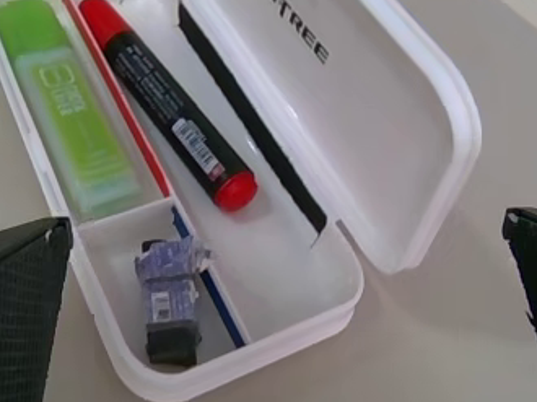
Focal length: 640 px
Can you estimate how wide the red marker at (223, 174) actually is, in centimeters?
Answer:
about 1.7 cm
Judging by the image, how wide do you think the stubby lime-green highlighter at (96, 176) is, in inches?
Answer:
about 1.0 in
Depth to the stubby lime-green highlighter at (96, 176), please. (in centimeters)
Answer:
about 22.8 cm
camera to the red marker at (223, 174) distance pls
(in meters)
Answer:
about 0.233 m
